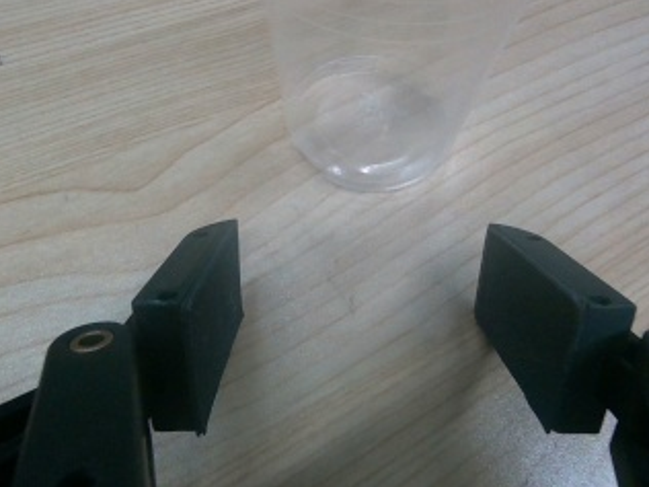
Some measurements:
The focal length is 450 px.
the spot at pixel (611, 243) depth from viewpoint - 4.7 inches.
the spot at pixel (643, 393) depth from viewpoint - 2.4 inches.
the cup located at (380, 120) depth from viewpoint - 4.2 inches.
the spot at pixel (235, 225) depth from viewpoint - 3.7 inches.
the spot at pixel (516, 185) depth from viewpoint - 5.0 inches.
the spot at pixel (165, 192) depth from viewpoint - 4.9 inches.
the spot at pixel (485, 272) distance from viewpoint - 3.6 inches.
